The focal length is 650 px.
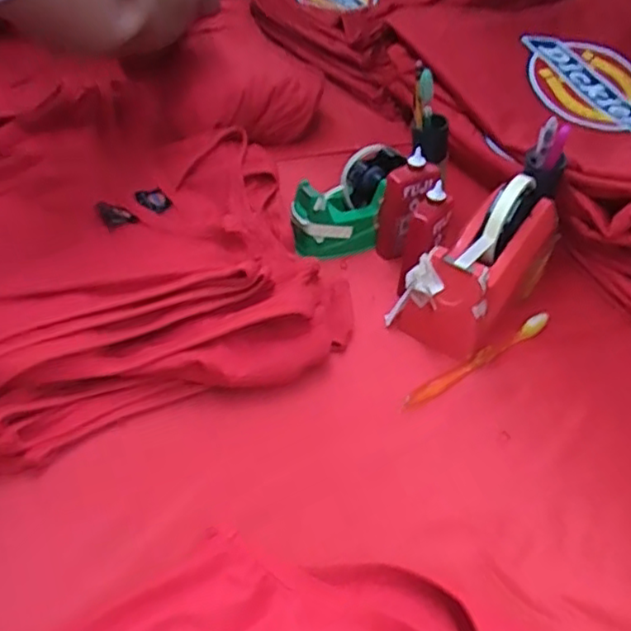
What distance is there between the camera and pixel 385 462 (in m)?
0.50

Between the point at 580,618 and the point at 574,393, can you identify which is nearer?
the point at 580,618

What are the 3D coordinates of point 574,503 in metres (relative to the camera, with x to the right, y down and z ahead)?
(0.199, 0.144, 0.498)

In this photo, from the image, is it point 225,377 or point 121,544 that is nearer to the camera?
point 121,544

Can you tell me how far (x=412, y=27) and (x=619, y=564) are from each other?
30.14 inches

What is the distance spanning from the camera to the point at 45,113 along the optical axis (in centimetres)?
74.2

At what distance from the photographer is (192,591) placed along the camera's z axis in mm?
397

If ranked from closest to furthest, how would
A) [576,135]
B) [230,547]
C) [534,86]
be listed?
[230,547] < [576,135] < [534,86]

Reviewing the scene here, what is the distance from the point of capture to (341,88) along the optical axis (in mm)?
924

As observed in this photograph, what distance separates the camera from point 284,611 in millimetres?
405

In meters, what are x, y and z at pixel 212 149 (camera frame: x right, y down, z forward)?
(-0.121, -0.194, 0.760)

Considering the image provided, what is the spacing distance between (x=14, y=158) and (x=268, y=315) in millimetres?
419

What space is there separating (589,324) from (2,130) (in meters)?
0.65

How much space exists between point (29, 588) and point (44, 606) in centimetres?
2.1

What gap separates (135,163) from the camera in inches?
28.87

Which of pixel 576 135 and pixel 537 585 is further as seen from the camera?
pixel 576 135

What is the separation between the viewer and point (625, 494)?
0.51 metres

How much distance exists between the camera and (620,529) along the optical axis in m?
0.48

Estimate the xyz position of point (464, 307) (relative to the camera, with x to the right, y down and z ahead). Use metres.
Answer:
(0.130, -0.007, 0.566)

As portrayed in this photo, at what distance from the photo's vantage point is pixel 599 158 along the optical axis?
26.20 inches

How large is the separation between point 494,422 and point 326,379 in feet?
0.48

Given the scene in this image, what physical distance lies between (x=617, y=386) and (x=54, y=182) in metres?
0.61

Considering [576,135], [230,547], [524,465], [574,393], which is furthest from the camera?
[576,135]
